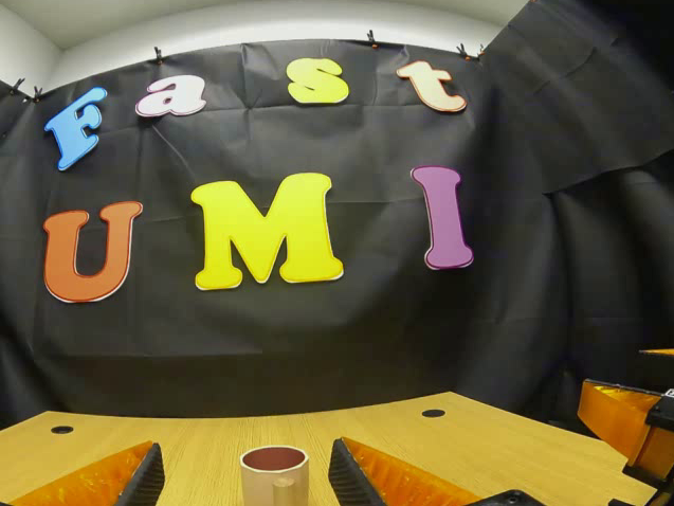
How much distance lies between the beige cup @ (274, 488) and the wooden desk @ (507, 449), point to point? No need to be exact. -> 39 cm
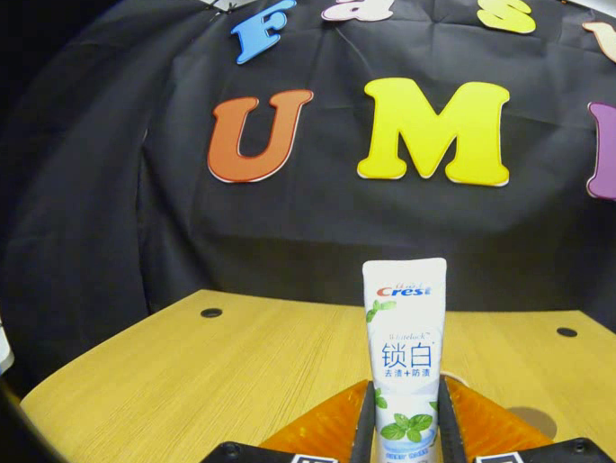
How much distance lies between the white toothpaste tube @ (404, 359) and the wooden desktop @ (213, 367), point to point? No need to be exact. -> 37 cm
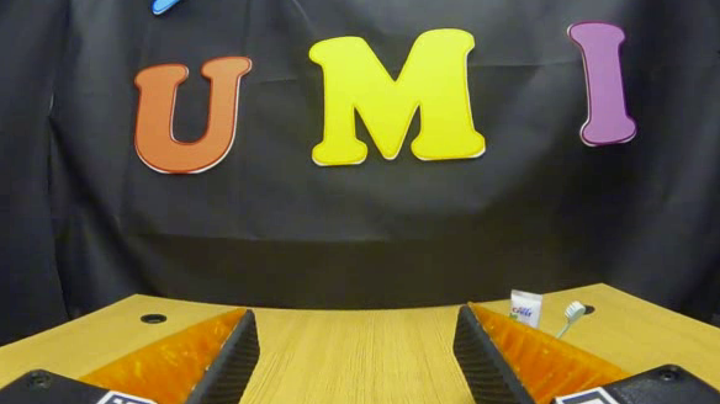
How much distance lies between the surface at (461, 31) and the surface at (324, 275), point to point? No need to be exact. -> 47 cm
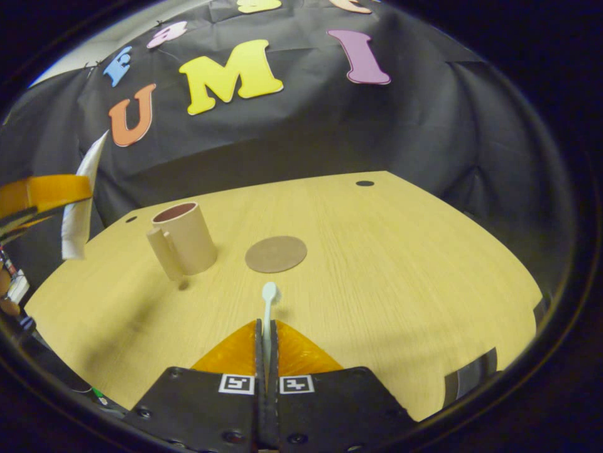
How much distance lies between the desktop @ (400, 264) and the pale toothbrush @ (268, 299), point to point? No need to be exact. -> 18 cm
